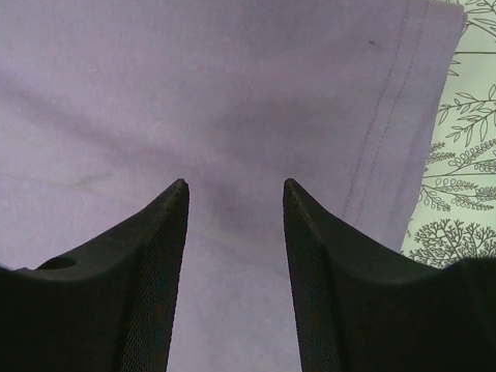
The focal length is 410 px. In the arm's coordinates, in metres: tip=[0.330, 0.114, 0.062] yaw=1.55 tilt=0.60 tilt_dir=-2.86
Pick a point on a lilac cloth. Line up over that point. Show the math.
Lilac cloth: at (76, 83)
Going straight down, the gripper lands at: (257, 144)
Gap right in the picture ~ -0.094 m
Gap up in the picture ~ 0.026 m
Picture right, in the arm's axes = (cos(yaw), sin(yaw)) = (cos(1.55), sin(1.55)) = (0.021, 1.000)
Picture up, in the arm's axes = (-sin(yaw), cos(yaw)) = (-1.000, 0.021)
Move = gap right * picture right + gap up * picture up = -0.094 * (0.021, 1.000) + 0.026 * (-1.000, 0.021) = (-0.028, -0.093) m
Target = tip + move = (0.330, 0.114) + (-0.028, -0.093) = (0.302, 0.021) m
Distance to move = sqrt((-0.028)**2 + (-0.093)**2) = 0.097 m
Lined up to begin with (within 0.02 m)? 0.097 >= 0.02, so no
